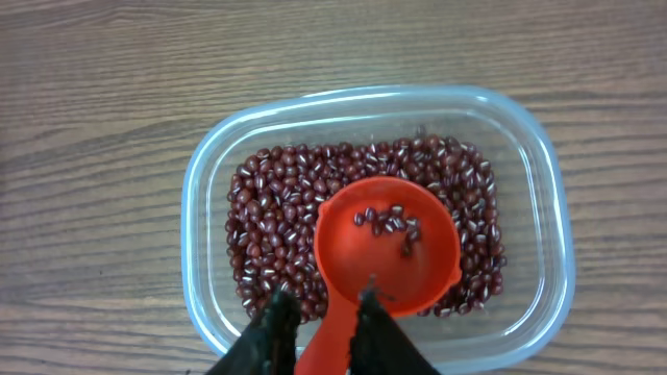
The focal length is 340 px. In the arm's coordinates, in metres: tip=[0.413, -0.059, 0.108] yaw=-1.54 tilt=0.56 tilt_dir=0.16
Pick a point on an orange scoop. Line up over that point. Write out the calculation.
Orange scoop: pixel (357, 255)
Going straight down, the gripper lands at: (340, 280)
Gap right in the picture ≈ 0.007 m
Gap up in the picture ≈ 0.010 m
Picture right, in the arm's axes = (cos(yaw), sin(yaw)) = (cos(-1.54), sin(-1.54)) = (0.031, -1.000)
Picture up, in the arm's axes = (-sin(yaw), cos(yaw)) = (1.000, 0.031)
Move = gap right × picture right + gap up × picture up = 0.007 × (0.031, -1.000) + 0.010 × (1.000, 0.031) = (0.010, -0.007) m
New position = tip + move = (0.413, -0.059) + (0.010, -0.007) = (0.423, -0.066) m
Length of the move = √(0.010² + (-0.007)²) = 0.012 m
Lined up before moving (within 0.02 m)? 0.012 < 0.02, so yes
